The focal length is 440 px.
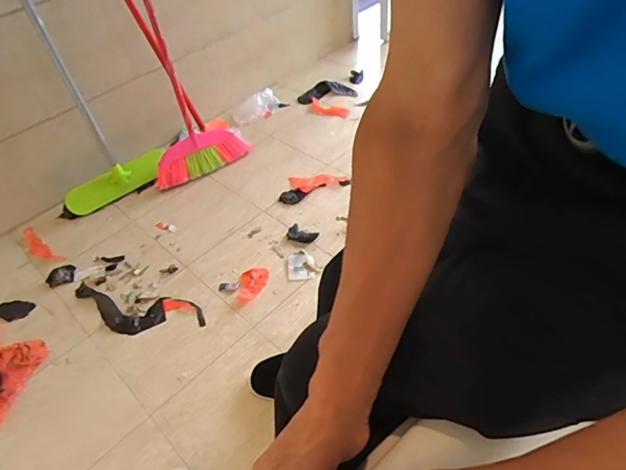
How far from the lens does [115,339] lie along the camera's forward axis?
1.037 metres

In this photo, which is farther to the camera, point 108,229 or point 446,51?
point 108,229

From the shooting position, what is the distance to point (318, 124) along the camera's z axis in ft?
5.519

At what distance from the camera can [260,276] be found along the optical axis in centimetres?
118.4

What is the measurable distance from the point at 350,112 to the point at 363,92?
0.199 metres

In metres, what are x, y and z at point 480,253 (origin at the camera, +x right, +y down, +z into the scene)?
(0.140, 0.016, 0.375)

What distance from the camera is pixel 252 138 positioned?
1659 mm

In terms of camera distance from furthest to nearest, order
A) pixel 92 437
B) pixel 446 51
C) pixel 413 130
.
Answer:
pixel 92 437 → pixel 413 130 → pixel 446 51

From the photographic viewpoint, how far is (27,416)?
0.895 meters

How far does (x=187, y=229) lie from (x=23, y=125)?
512mm

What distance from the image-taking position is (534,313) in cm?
34.1

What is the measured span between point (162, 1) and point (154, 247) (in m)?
0.736

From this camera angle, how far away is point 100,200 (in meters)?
1.363

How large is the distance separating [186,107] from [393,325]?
4.230 ft

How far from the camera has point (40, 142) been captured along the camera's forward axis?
4.050 feet

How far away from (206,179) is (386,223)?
127.7 centimetres

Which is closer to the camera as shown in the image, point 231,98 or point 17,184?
point 17,184

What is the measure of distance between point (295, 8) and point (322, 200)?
973mm

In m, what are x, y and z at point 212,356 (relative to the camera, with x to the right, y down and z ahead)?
(-0.232, 0.281, 1.020)

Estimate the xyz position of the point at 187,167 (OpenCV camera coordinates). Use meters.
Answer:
(-0.419, -0.224, 1.471)

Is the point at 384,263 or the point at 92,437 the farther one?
the point at 92,437

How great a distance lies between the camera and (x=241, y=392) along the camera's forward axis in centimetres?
95.4

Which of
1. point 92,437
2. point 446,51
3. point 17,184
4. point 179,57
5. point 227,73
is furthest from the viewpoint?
point 227,73
